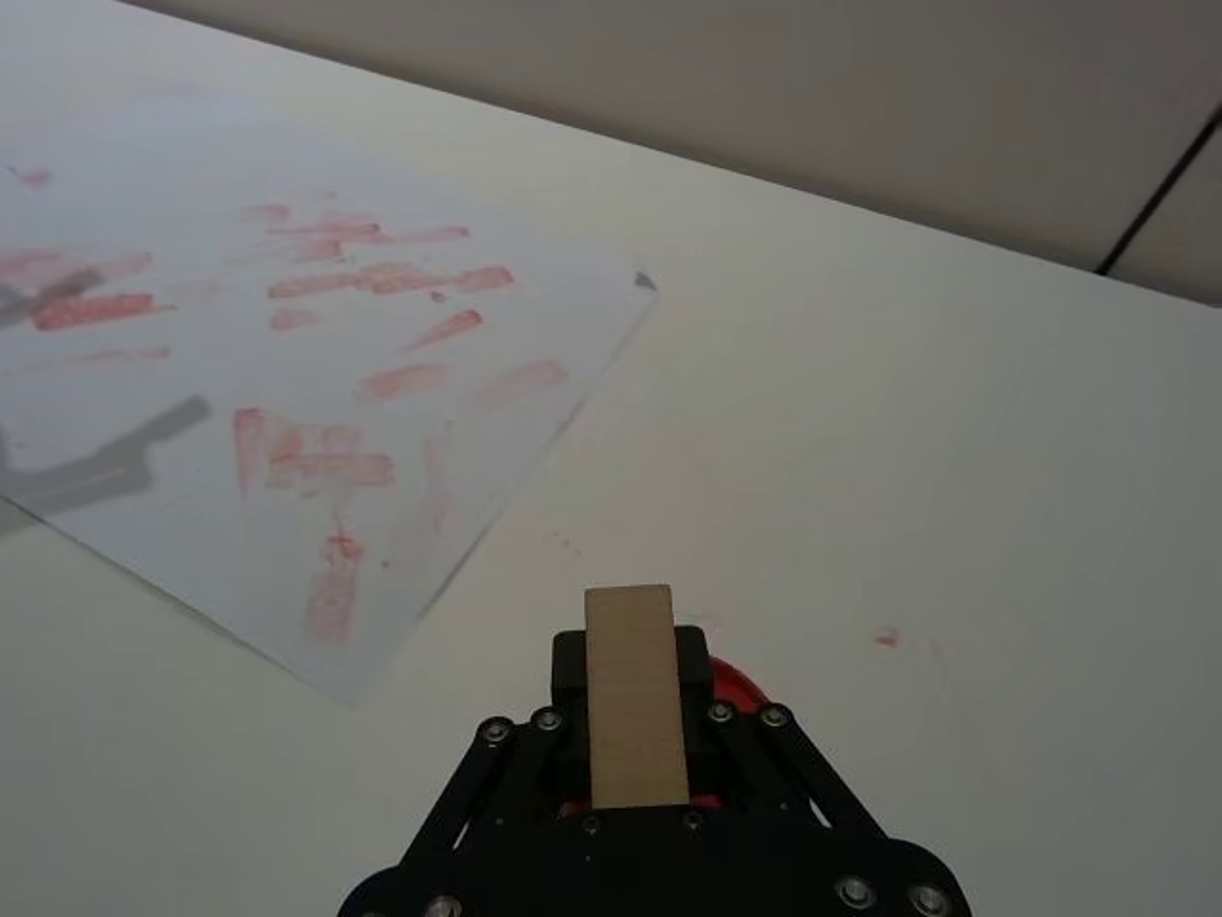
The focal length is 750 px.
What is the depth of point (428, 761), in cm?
20.5
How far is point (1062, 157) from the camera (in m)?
0.325
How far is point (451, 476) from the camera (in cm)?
26.1
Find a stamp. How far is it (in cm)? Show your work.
Position in the image: (636, 696)
Edges: (588, 698), (679, 694)
Span in pixels = sqrt((679 - 588)**2 + (698 - 694)**2) = 91 px
Real span ~ 1.7 cm
Depth = focal length * real span / span in pixels = 750 * 1.7 / 91 = 14.0 cm
